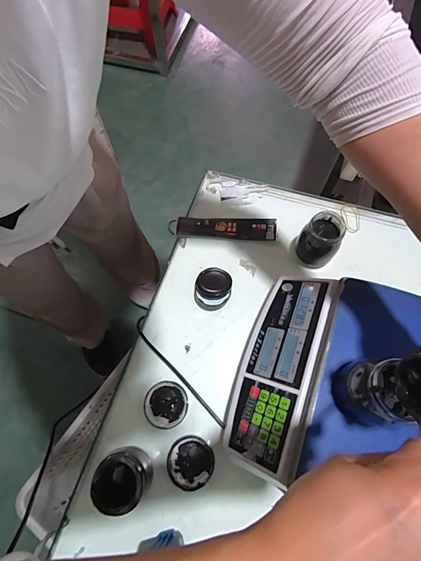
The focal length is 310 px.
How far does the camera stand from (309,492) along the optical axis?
14.6 centimetres

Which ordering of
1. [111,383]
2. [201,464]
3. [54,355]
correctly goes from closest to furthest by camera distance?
1. [201,464]
2. [111,383]
3. [54,355]

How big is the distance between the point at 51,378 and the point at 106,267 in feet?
1.595

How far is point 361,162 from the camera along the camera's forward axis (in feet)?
0.800

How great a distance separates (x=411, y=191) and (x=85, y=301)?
97.5 centimetres

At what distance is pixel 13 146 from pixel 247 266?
38.9 cm

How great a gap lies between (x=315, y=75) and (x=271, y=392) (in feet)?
1.152

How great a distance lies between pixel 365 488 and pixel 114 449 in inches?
16.26

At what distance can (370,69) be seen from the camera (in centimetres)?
20.2

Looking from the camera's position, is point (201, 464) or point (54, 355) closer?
point (201, 464)

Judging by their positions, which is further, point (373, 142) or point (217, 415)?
point (217, 415)

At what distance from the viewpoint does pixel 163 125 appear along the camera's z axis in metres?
1.474

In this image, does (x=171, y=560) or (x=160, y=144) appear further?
(x=160, y=144)

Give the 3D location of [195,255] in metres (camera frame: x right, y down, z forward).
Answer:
(-0.027, -0.046, 0.566)

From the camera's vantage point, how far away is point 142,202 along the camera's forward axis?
50.96 inches

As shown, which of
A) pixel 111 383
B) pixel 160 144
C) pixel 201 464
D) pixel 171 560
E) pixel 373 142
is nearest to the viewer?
pixel 171 560

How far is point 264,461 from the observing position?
37.7 cm

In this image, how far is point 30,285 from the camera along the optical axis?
61.6 centimetres

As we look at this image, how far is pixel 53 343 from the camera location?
1171mm

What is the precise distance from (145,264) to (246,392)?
590 millimetres

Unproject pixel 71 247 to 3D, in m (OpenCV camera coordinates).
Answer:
(-0.501, -0.121, 1.123)

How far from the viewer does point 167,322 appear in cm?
52.5

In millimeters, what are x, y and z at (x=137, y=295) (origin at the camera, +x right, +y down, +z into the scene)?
(-252, 51, 1078)
